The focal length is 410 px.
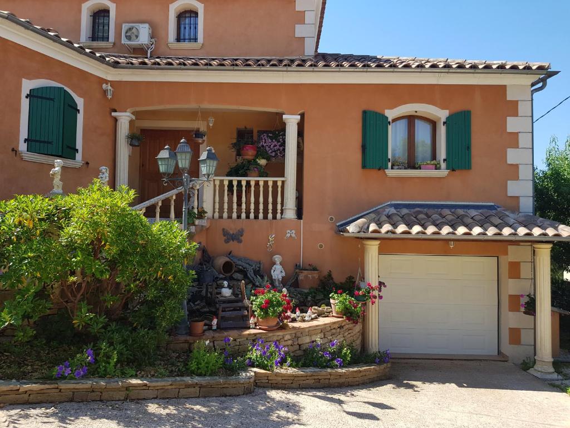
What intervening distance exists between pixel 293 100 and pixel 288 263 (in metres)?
3.59

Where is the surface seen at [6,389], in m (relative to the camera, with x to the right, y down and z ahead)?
(-3.22, 2.04, 4.79)

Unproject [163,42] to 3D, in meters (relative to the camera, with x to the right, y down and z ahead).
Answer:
(-3.22, -4.55, 10.99)

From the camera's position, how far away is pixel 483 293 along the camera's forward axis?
9.07 metres

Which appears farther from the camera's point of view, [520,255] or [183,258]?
[520,255]

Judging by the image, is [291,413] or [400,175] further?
[400,175]

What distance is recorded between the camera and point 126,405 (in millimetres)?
5047

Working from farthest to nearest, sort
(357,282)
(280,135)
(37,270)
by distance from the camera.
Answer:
(280,135), (357,282), (37,270)

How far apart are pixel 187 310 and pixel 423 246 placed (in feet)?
16.7

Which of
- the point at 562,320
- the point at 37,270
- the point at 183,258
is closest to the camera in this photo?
the point at 37,270

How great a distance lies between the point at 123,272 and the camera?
5.29 metres

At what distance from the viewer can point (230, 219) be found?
8.91 m

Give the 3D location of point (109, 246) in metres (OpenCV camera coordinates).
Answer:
(-2.19, 0.41, 5.18)

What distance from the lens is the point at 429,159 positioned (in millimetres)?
9344

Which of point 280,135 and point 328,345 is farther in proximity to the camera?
point 280,135

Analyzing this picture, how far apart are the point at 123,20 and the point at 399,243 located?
924cm

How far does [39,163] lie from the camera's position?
7828 mm

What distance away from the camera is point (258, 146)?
1020cm

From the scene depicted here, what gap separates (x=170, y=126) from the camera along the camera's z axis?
1080 centimetres

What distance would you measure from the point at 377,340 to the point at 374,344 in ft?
0.33

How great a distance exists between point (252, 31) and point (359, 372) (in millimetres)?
8780

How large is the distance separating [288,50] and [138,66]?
3.96m

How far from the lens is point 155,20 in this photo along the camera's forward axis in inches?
435
